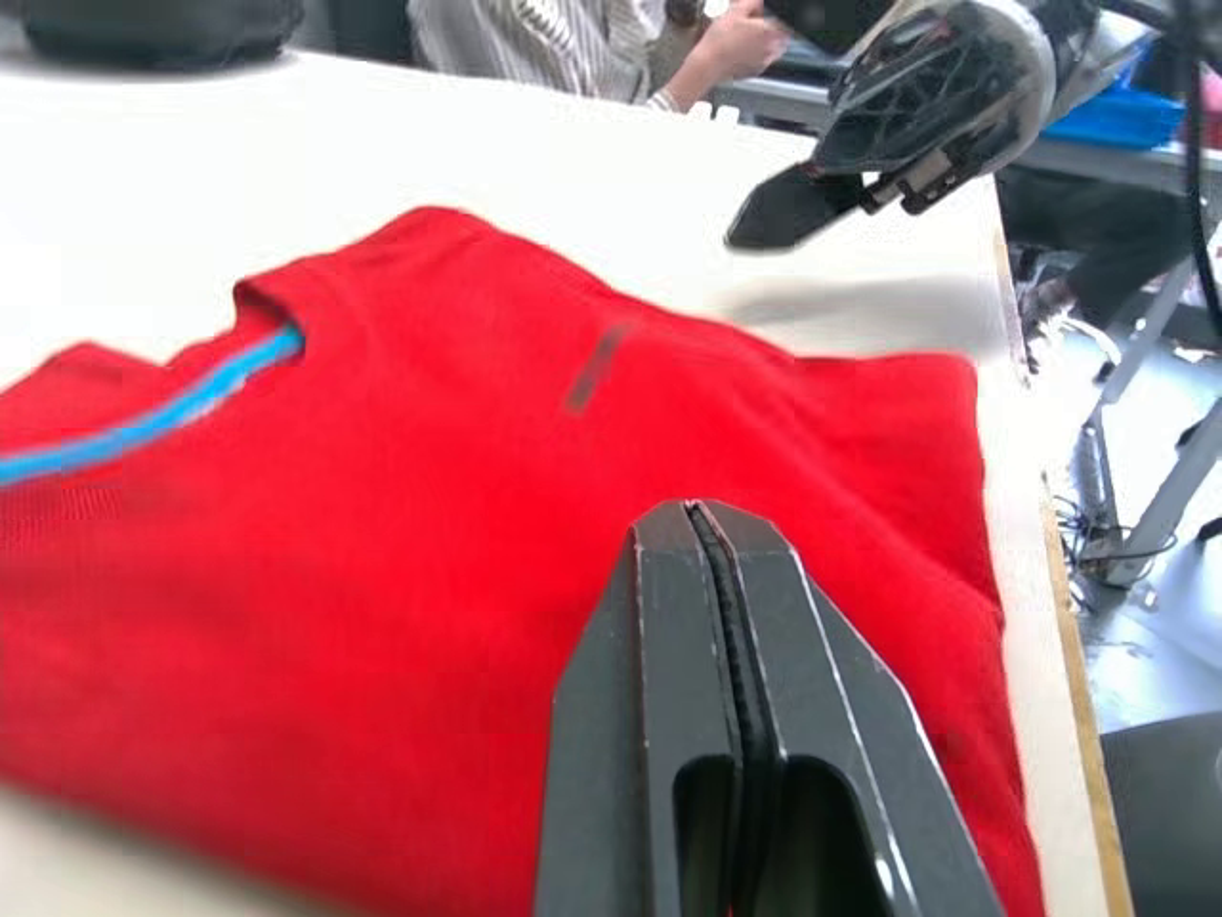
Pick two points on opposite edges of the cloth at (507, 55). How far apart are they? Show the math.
Physical size ≈ 31.1 cm
Endpoints: (419, 55), (648, 55)
Size in pixels = 648 - 419 = 229 px
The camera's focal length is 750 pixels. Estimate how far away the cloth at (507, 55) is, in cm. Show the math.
Distance = focal length * physical size / size in pixels = 750 * 31.1 / 229 = 101.9 cm
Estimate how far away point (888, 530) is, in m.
0.156
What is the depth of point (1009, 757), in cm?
12.9
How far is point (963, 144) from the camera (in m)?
0.273
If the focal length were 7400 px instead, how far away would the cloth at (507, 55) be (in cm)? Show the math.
Distance = focal length * physical size / size in pixels = 7400 * 31.1 / 229 = 1005.0 cm
